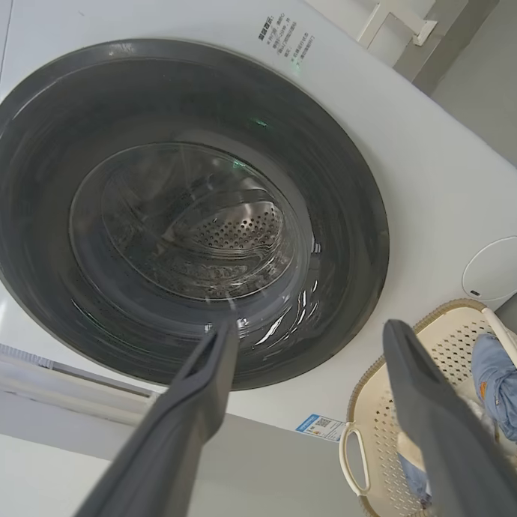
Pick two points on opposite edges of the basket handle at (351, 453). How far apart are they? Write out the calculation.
True span ≈ 9.8 cm
Endpoints: (346, 422), (359, 495)
Span in pixels = √((359 - 346)² + (495 - 422)²) = 74 px
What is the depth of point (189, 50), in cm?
29.1
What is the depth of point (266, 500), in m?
0.905
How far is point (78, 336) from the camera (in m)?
0.493
